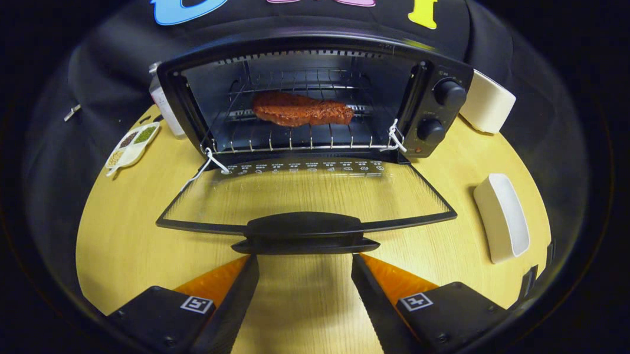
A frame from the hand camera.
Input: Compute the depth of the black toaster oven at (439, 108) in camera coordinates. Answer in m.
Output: 0.169 m
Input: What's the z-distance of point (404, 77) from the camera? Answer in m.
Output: 0.163 m
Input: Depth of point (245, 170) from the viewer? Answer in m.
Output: 0.254 m
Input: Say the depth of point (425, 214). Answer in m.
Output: 0.207 m
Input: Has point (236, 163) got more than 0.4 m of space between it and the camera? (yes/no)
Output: no
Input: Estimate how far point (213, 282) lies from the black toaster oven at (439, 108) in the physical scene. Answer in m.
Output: 0.271 m
